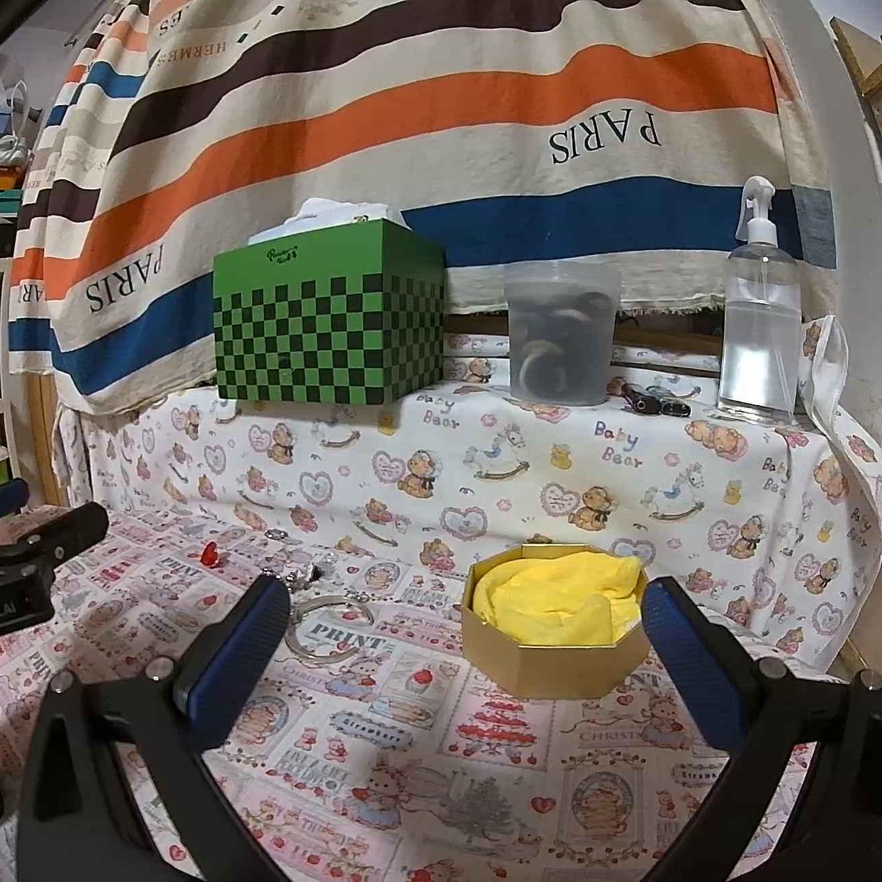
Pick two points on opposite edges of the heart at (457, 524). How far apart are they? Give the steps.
Actual size ≈ 3.6 cm
Edge pixels: (440, 524), (487, 524)
Apparent size = 487 − 440 = 47 px
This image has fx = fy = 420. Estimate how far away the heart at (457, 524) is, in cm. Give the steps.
Depth = focal length × actual size / apparent size = 420 × 3.6 / 47 = 32.2 cm
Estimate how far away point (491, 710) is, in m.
0.19
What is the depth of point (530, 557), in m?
0.30
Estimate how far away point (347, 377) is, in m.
0.28
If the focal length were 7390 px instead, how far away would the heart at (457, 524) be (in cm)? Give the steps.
Depth = focal length × actual size / apparent size = 7390 × 3.6 / 47 = 566.0 cm
